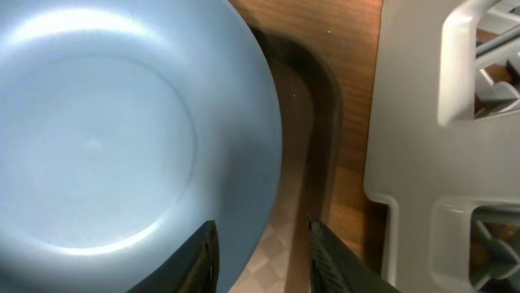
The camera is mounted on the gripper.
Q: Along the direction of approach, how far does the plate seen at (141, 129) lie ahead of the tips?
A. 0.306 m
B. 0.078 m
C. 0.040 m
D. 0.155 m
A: B
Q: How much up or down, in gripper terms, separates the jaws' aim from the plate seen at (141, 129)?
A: Up 0.013 m.
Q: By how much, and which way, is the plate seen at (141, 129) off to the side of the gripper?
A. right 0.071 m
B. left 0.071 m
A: B
